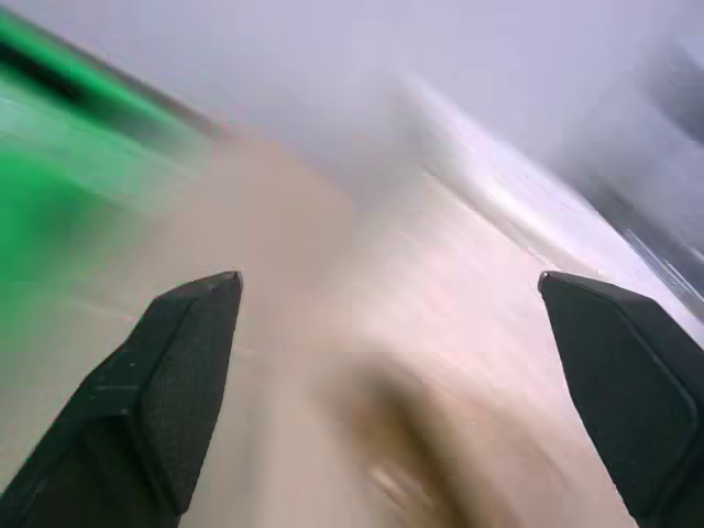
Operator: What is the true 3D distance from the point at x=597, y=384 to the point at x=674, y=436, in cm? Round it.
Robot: About 2 centimetres
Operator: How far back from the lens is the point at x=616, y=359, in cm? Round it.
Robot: About 7 centimetres
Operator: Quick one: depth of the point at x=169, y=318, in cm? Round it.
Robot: About 7 centimetres
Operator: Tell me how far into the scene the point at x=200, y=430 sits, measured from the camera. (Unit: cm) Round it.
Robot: About 8 centimetres
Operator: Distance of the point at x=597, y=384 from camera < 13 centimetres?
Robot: Yep
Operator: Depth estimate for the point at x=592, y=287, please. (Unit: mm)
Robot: About 84 millimetres
